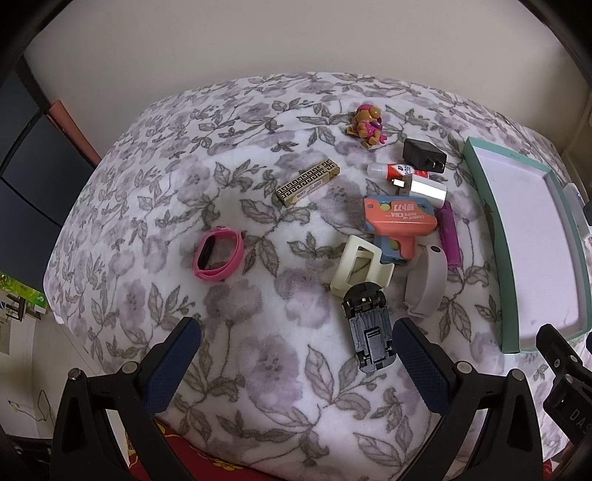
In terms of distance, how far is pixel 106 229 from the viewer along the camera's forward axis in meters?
0.309

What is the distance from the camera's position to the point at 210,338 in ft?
0.681

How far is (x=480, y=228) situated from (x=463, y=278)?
7.5 centimetres

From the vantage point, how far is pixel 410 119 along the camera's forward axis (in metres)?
0.283

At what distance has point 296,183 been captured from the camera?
0.249 metres

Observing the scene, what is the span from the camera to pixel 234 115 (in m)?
0.366

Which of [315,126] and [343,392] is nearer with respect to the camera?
[343,392]

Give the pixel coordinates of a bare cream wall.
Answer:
[259, 37]

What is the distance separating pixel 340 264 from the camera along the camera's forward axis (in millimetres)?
188

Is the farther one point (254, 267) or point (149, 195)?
point (149, 195)

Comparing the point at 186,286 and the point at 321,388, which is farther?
the point at 186,286

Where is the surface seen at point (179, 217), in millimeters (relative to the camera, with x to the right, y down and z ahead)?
(-157, -50, 278)

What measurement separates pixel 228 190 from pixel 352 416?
0.954ft

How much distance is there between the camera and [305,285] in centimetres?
21.5

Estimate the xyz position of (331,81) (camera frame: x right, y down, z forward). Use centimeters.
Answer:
(7.6, -35.8, 36.9)

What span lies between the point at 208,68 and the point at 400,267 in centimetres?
66.4

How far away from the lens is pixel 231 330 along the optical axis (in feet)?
0.680

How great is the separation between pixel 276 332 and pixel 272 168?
0.203 meters
